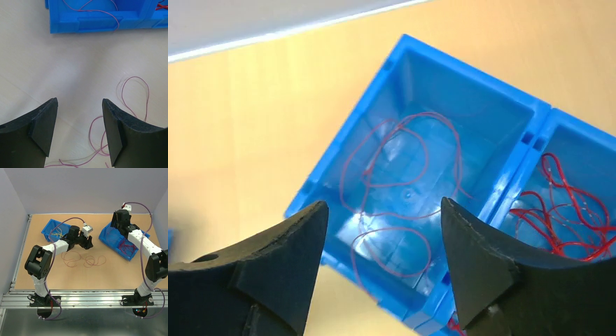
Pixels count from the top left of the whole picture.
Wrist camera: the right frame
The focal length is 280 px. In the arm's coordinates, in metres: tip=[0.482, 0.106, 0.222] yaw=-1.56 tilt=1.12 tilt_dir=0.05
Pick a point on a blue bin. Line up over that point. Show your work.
Blue bin: at (482, 112)
Spot straight below the gripper: (404, 224)
Error right in the image ≈ 0.089 m
Error up in the image ≈ 0.114 m
Image right, in the arm's axes = (cos(yaw), sin(yaw)) = (cos(-1.56), sin(-1.56)) = (0.011, -1.000)
Image up, in the arm's axes = (-sin(yaw), cos(yaw)) = (1.000, 0.011)
Move = error right × image right + error up × image up = 0.089 × (0.011, -1.000) + 0.114 × (1.000, 0.011) = (0.115, -0.088) m
New position = tip + move = (0.482, 0.106) + (0.115, -0.088) = (0.597, 0.018) m
Distance to move = √(0.115² + (-0.088)²) = 0.145 m
Lined up to begin with (within 0.02 m)? 0.145 ≥ 0.02, so no
